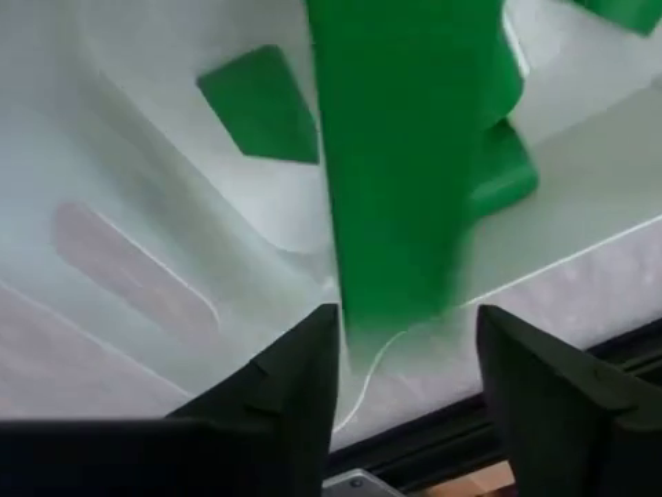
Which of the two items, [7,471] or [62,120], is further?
[62,120]

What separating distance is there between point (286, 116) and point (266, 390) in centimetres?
10.2

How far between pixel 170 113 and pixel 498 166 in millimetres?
111

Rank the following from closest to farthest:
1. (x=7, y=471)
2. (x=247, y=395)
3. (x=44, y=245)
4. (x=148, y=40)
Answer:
1. (x=7, y=471)
2. (x=247, y=395)
3. (x=148, y=40)
4. (x=44, y=245)

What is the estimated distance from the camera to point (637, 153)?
0.141m

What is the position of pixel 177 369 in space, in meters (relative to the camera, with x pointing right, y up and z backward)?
(-0.083, -0.065, -0.248)

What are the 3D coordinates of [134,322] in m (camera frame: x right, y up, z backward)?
(-0.094, -0.036, -0.222)

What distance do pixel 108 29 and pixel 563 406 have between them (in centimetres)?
15.3

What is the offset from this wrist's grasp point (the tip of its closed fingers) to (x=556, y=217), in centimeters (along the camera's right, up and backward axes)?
(5.7, 2.9, -3.5)

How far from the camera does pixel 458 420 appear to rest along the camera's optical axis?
0.942ft

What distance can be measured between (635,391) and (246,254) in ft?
0.524

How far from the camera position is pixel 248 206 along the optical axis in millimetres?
181

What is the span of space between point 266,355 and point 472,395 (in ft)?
0.807

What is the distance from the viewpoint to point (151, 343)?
23.3 centimetres

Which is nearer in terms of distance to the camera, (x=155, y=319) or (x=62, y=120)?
(x=62, y=120)

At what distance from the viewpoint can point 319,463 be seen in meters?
0.082

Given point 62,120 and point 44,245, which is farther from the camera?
point 44,245

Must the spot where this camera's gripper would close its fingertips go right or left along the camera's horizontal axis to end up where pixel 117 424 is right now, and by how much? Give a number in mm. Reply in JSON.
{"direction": "left", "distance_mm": 35}

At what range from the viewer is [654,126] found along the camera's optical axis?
0.145 metres

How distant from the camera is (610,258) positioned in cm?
21.4

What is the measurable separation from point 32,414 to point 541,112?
12.10 inches

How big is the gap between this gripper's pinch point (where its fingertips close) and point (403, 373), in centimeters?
17.1

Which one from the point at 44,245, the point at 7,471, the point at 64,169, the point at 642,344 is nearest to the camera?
the point at 7,471

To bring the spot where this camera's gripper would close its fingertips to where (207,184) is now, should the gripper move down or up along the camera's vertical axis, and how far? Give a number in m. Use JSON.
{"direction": "up", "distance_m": 0.043}

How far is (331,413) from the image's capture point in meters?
0.092

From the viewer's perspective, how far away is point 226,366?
0.249 metres

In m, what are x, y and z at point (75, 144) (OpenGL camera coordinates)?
(-0.089, 0.036, -0.161)
